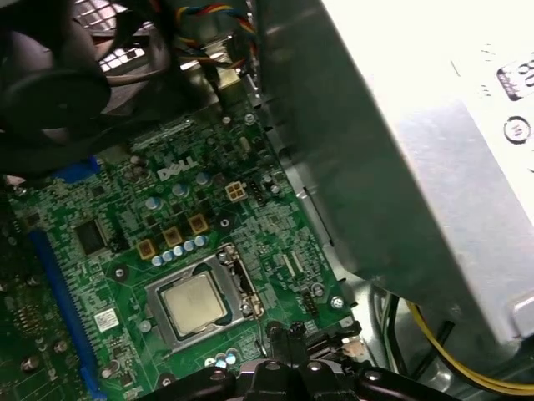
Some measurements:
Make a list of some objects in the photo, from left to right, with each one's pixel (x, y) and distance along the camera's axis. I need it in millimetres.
blue expansion slot: [46, 256]; 206 mm
black cooling fan: [55, 93]; 115 mm
green computer motherboard: [175, 258]; 211 mm
silver metal power supply: [410, 124]; 75 mm

